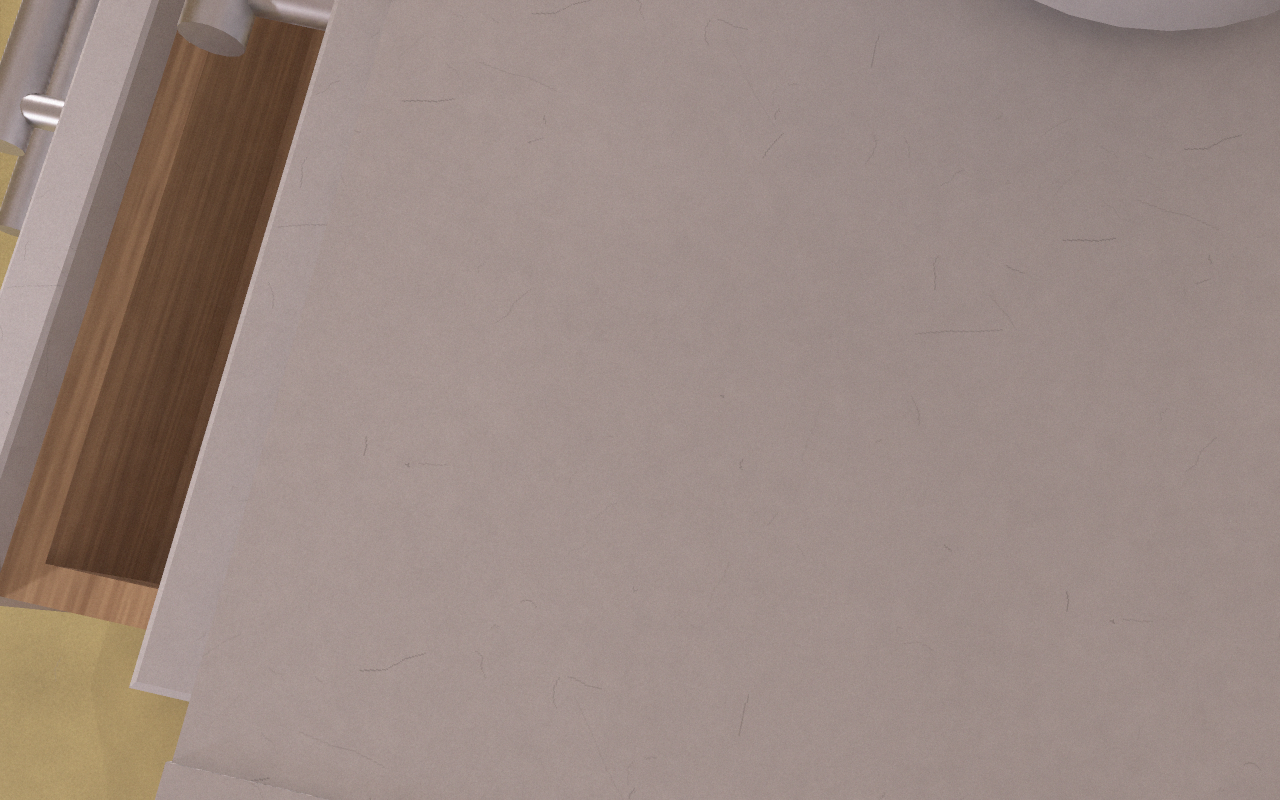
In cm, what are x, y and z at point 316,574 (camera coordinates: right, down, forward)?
(-3.6, 2.0, 14.1)

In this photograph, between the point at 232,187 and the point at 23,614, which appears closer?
the point at 232,187

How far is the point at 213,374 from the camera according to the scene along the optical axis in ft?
1.02

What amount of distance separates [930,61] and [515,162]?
5.3 cm

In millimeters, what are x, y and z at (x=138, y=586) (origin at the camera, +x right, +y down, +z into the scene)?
(-99, 37, 246)

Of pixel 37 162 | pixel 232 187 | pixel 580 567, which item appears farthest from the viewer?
pixel 37 162

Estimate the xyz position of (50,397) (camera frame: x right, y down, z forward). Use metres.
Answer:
(-0.118, -0.001, 0.251)

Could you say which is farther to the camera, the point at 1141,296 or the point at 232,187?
the point at 232,187

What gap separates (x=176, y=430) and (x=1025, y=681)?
0.725ft

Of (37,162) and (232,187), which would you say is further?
(37,162)

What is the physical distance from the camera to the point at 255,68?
0.975 ft

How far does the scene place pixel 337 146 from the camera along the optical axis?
16.5cm

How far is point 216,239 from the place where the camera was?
29.6 centimetres

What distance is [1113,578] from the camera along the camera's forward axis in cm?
14.2

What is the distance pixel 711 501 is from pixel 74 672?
315mm

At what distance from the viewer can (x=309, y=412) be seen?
5.71 inches

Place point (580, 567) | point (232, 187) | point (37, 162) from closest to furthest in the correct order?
1. point (580, 567)
2. point (232, 187)
3. point (37, 162)

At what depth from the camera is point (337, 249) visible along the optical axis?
14.9 cm

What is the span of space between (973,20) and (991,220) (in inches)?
1.03

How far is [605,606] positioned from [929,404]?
0.145 feet

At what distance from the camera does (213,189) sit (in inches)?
11.35

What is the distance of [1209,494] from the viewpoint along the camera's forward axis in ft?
0.47

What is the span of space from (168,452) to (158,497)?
0.43 inches
